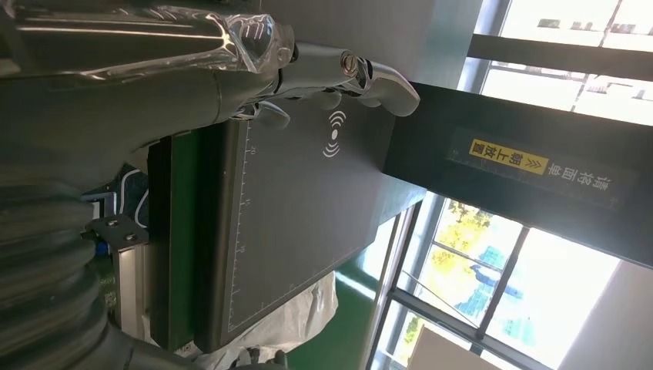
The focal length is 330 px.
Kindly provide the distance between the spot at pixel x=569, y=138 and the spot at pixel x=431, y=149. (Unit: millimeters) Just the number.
155

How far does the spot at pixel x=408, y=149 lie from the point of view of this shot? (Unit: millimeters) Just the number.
478

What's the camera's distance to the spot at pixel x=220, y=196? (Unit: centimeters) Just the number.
27

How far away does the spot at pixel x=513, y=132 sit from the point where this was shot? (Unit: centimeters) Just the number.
39

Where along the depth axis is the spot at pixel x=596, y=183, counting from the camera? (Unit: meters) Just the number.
0.35

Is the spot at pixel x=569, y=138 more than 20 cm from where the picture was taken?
yes

